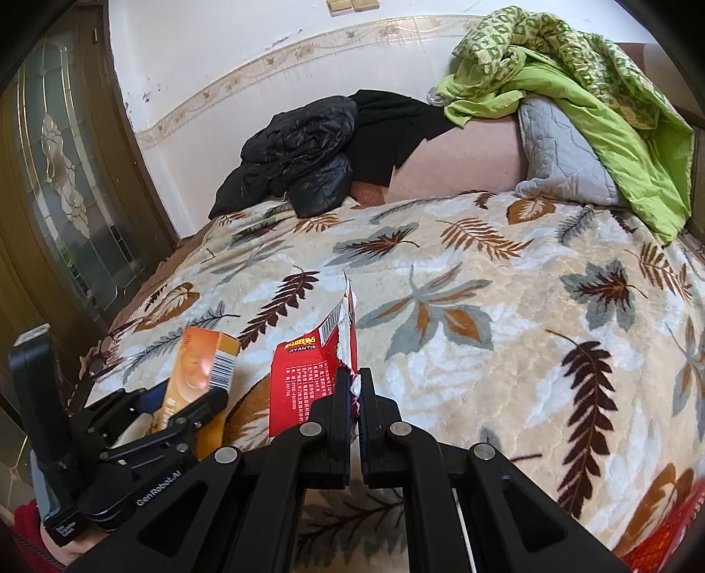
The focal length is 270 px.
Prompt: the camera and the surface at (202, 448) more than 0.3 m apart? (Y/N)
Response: N

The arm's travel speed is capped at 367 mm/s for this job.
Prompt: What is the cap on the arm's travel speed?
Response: 367 mm/s

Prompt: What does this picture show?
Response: Black grippers hold a red carton and an orange carton over a bed with a leaf-patterned cover, with dark fabric and a green blanket piled at the far end.

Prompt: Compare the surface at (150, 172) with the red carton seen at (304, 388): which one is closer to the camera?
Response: red carton seen at (304, 388)

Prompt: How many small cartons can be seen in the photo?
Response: There are two small cartons.

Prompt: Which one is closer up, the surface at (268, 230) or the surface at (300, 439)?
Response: surface at (300, 439)

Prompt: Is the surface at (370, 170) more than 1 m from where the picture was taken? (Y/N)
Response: N

